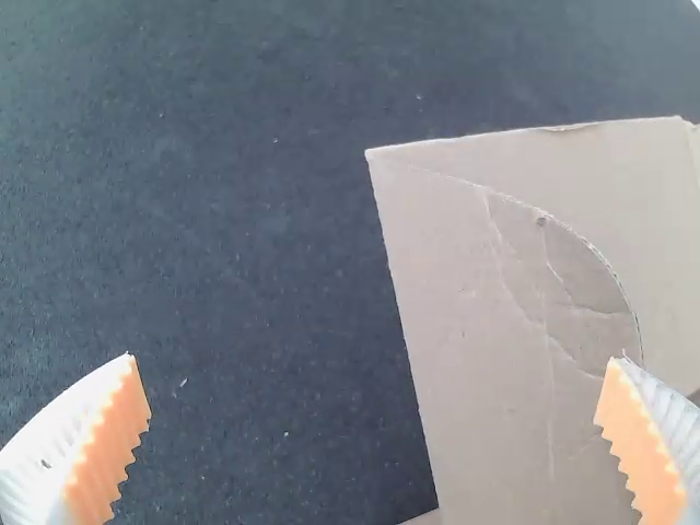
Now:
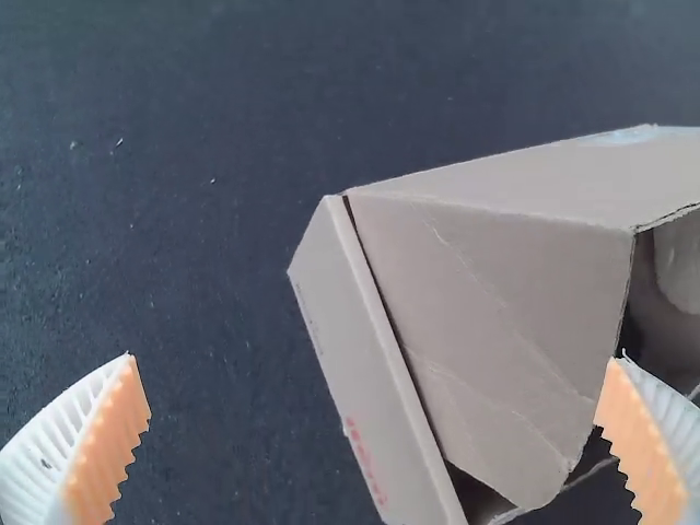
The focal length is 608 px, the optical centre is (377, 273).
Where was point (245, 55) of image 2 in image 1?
[315, 279]
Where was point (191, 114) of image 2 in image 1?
[260, 352]
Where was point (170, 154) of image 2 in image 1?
[239, 400]
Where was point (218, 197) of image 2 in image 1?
[293, 450]
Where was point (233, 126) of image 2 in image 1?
[306, 369]
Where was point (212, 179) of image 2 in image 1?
[286, 431]
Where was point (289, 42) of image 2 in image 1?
[362, 263]
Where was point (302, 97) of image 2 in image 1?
[378, 334]
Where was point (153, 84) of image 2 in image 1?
[215, 311]
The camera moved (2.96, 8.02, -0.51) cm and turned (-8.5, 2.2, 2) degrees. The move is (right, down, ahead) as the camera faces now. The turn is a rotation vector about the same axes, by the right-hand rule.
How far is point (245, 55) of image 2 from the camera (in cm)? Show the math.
Match in image 1: (315, 279)
Lens distortion: too large to triangulate
Depth by eye ≈ 31.0 cm
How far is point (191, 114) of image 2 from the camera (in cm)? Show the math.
Match in image 1: (260, 352)
Lens distortion: too large to triangulate
Depth by eye ≈ 29.1 cm
